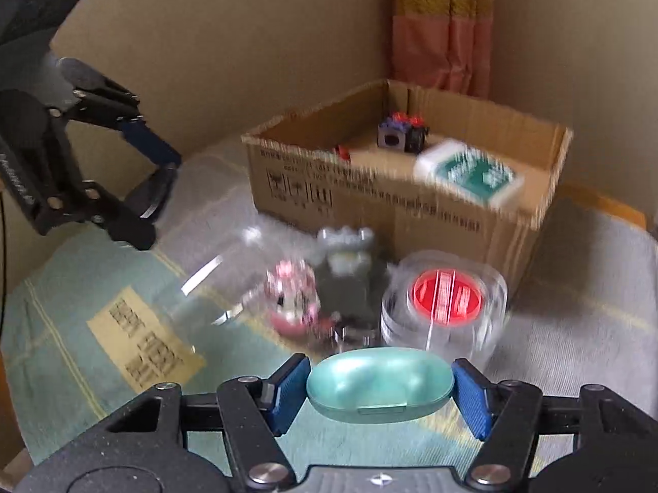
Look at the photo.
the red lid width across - 46 mm.
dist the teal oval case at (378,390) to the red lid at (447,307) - 115 mm.
